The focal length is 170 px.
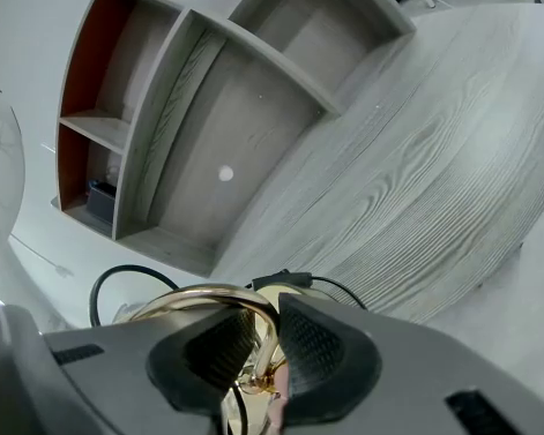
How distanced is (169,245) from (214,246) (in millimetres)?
161

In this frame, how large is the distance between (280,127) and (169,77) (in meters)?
0.27

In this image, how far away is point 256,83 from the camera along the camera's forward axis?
12.83 inches

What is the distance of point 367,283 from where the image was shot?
0.14 m

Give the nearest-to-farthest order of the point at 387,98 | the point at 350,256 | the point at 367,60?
the point at 350,256 → the point at 387,98 → the point at 367,60

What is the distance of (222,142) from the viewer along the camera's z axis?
16.01 inches

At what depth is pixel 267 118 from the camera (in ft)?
1.24

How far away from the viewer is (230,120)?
374mm

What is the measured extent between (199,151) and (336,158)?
1.122 feet

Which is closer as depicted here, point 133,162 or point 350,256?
point 350,256

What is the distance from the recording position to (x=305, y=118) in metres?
0.38

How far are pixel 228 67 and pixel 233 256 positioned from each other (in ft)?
1.47

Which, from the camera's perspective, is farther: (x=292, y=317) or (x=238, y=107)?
(x=238, y=107)

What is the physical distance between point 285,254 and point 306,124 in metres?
0.32

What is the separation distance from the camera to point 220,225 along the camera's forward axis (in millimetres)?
574

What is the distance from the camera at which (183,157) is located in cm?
41.6

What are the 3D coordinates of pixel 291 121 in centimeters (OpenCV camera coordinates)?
(4.9, -23.2, 38.8)

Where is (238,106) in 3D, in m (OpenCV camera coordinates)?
(-0.076, -0.257, 0.355)

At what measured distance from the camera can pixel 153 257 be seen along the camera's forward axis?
0.45 m

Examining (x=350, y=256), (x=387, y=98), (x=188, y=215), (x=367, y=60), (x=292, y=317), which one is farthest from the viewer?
(x=188, y=215)

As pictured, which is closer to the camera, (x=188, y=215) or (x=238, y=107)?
(x=238, y=107)

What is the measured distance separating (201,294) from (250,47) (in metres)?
0.43

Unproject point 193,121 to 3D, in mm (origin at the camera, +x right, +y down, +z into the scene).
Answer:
(-188, -231, 362)
